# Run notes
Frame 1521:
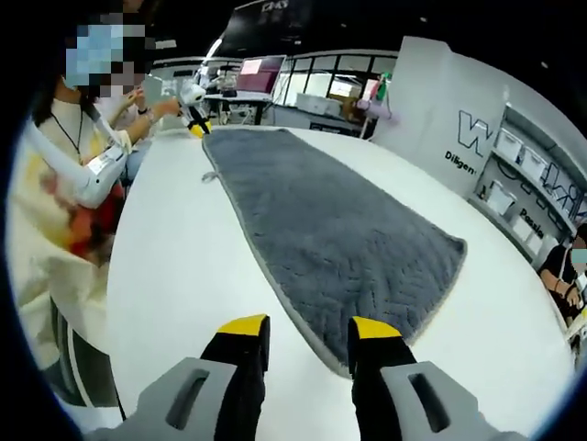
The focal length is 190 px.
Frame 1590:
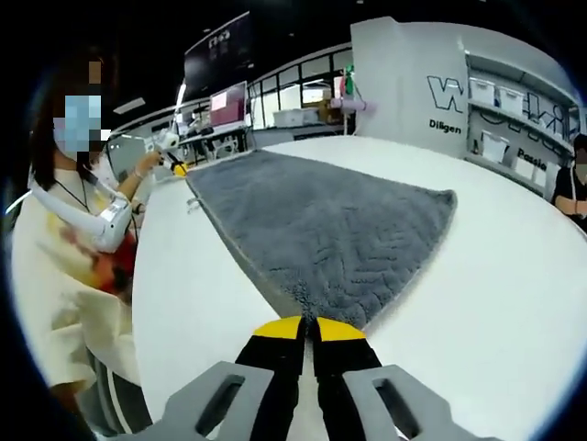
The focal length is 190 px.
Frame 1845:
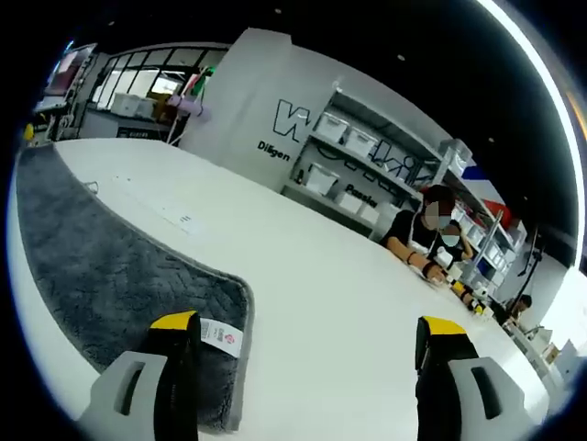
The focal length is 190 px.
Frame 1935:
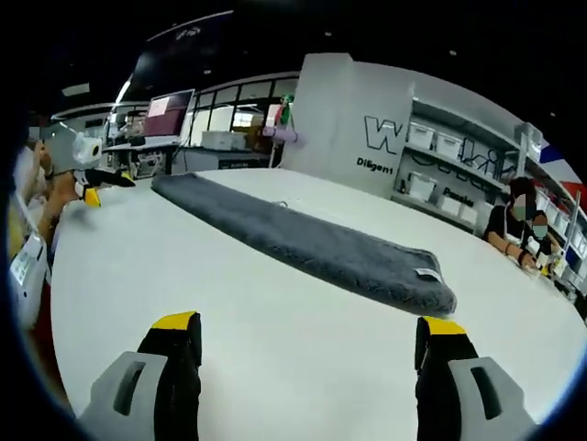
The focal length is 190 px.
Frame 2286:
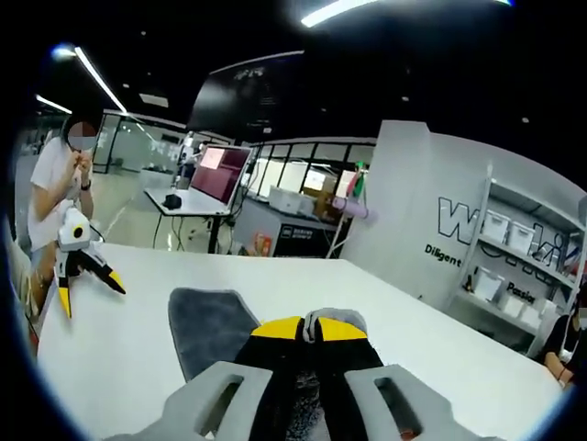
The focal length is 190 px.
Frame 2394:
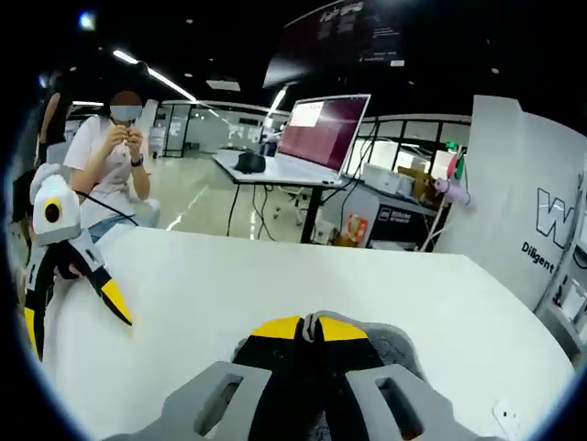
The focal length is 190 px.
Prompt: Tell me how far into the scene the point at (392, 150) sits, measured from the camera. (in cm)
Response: 392.6 cm

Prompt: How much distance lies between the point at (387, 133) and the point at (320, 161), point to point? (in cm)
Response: 462.3 cm

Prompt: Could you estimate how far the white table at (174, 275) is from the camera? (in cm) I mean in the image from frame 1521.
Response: 14.5 cm

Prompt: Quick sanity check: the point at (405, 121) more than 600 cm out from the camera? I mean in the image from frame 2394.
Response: No

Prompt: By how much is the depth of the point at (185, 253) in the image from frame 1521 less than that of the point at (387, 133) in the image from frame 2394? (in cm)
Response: 388.5 cm

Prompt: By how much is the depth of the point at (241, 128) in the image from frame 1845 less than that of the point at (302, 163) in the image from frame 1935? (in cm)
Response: 55.1 cm

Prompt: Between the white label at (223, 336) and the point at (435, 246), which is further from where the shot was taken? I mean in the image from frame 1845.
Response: The point at (435, 246)

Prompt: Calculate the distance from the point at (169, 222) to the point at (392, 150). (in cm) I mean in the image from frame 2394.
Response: 458.4 cm

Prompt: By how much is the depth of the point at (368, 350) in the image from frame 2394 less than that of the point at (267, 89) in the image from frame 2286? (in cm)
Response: 45.4 cm

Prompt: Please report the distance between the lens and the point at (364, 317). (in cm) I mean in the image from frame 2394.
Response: 24.2 cm

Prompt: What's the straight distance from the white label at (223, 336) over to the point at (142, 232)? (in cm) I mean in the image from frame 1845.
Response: 17.8 cm

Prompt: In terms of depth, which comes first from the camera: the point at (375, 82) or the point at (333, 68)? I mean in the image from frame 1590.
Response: The point at (375, 82)

